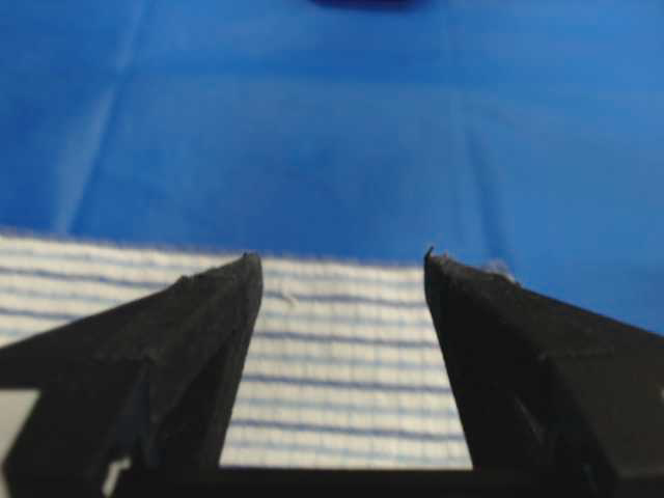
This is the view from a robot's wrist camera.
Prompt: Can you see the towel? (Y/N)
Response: Y

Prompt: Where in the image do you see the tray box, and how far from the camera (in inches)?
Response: The camera can't see the tray box from here.

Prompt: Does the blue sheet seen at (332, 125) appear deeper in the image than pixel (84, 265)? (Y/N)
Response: Y

